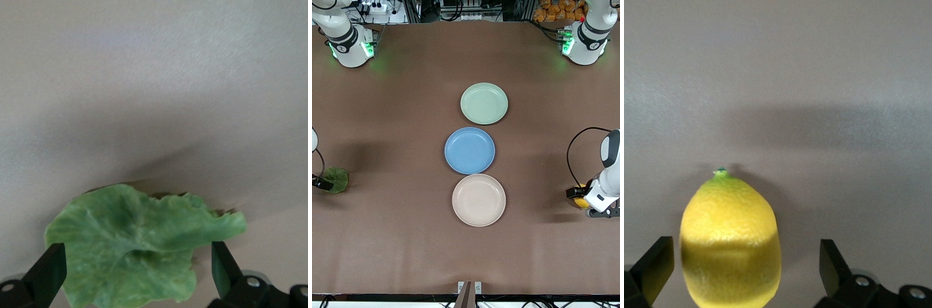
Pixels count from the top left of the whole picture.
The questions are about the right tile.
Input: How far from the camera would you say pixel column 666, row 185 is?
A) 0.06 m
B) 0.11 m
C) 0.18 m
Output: C)
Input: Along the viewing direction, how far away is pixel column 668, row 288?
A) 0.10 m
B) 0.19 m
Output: B)
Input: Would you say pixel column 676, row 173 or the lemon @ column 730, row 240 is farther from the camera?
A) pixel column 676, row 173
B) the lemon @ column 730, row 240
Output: A)
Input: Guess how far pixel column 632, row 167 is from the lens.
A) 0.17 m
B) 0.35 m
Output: A)
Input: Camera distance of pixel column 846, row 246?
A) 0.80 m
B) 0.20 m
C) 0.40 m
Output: B)
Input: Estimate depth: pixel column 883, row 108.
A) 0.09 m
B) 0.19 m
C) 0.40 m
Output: B)
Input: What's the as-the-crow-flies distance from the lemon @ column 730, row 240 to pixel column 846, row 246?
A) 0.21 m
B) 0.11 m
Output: B)
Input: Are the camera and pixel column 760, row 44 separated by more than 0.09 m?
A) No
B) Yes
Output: B)
